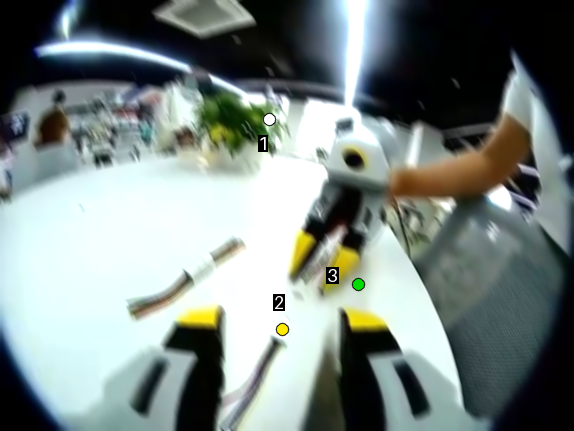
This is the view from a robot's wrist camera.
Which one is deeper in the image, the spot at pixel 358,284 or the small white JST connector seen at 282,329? The spot at pixel 358,284.
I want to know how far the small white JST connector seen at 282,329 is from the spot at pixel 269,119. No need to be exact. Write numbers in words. Six hundred ninety-four millimetres.
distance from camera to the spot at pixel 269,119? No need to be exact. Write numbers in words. Six hundred thirty-six millimetres.
